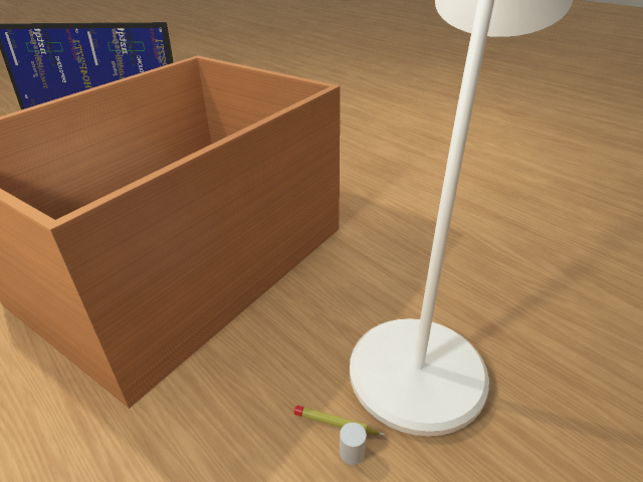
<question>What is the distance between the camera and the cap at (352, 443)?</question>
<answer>40.4 centimetres.</answer>
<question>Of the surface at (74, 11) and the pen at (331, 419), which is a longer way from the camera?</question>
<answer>The surface at (74, 11).</answer>
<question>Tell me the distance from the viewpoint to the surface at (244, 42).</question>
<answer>164.9 centimetres.</answer>
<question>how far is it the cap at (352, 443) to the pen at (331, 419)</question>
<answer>4.7 centimetres.</answer>
